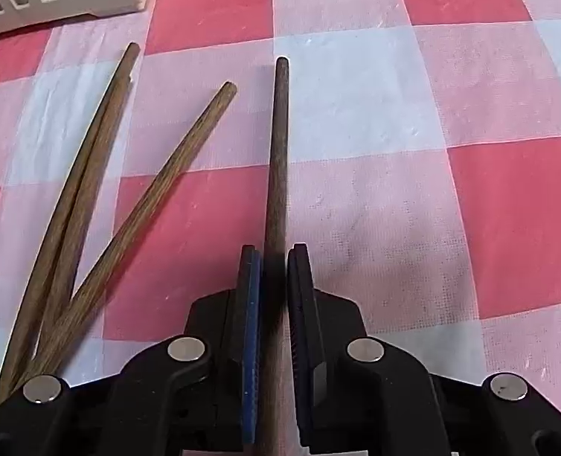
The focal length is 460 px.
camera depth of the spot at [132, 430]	6.1 cm
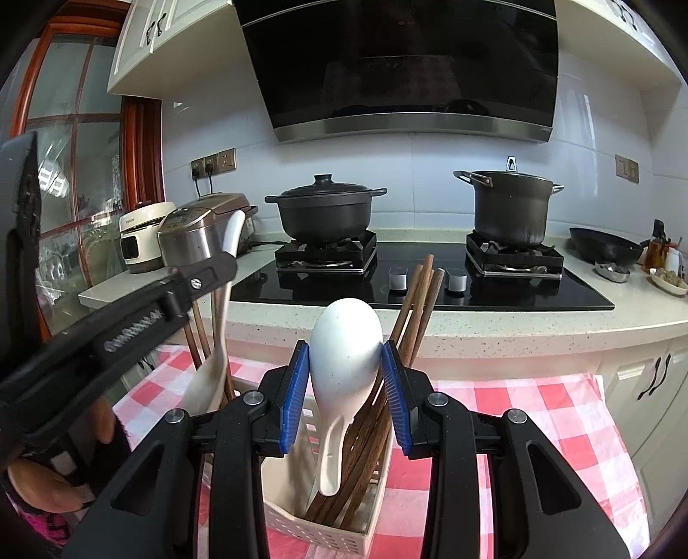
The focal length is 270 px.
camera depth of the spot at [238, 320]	41.2 cm
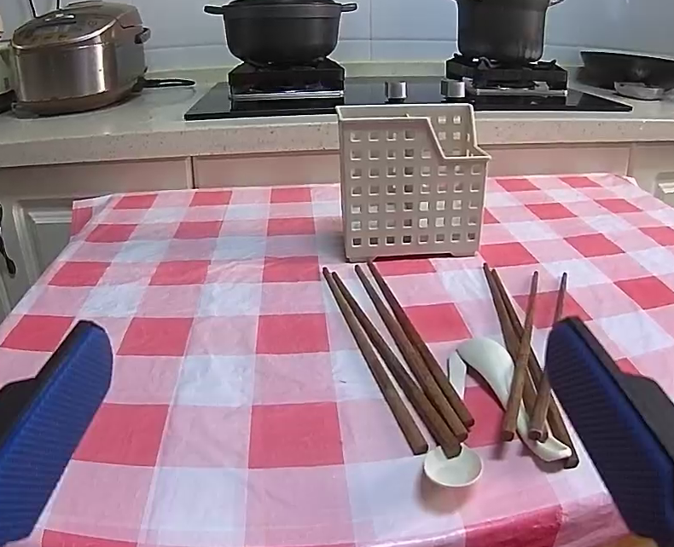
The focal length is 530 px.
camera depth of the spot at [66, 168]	72.4 cm
